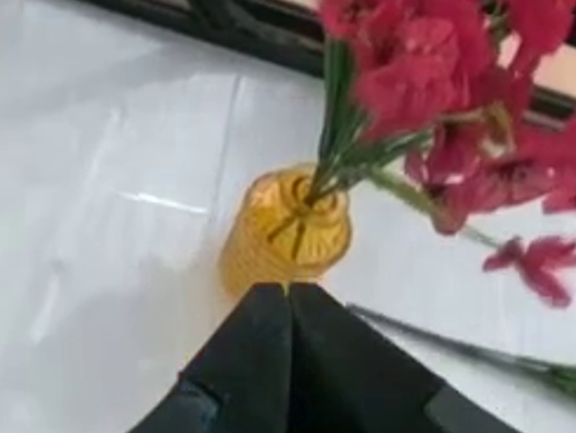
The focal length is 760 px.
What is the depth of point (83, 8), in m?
0.641
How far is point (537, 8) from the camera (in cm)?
25.2
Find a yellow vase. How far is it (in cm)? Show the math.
Position in the image: (290, 236)
Edge pixels: (227, 240), (347, 214)
Size in pixels = √((347 - 227)² + (240 - 214)²) = 123 px
Physical size ≈ 7.8 cm
Depth = focal length × physical size / size in pixels = 760 × 7.8 / 123 = 48.2 cm
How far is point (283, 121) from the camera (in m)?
0.639
